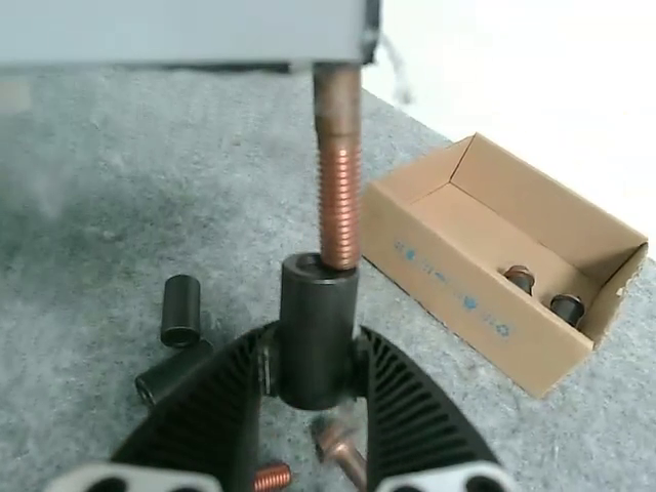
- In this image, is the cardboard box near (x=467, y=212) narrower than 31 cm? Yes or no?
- Yes
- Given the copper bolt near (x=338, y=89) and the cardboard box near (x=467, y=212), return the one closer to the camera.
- That would be the copper bolt.
